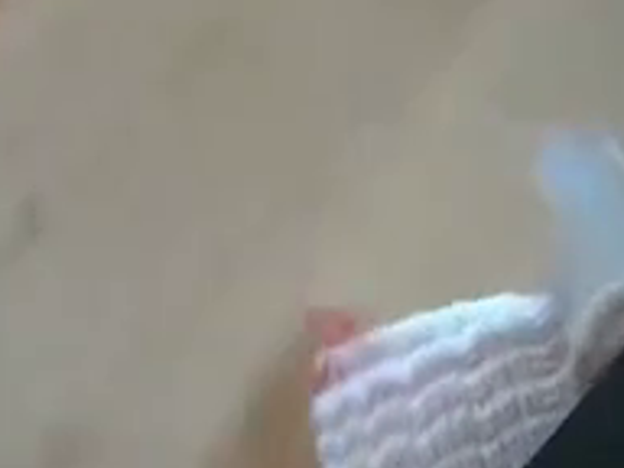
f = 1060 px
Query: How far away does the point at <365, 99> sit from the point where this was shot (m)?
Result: 0.136 metres
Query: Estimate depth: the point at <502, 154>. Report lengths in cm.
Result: 14.4 centimetres
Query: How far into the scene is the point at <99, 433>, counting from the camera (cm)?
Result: 11.7 centimetres
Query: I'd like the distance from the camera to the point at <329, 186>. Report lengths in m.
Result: 0.132 metres
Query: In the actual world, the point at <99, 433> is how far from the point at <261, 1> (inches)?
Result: 2.1 inches
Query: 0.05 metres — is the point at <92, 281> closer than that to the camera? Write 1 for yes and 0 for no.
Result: 0
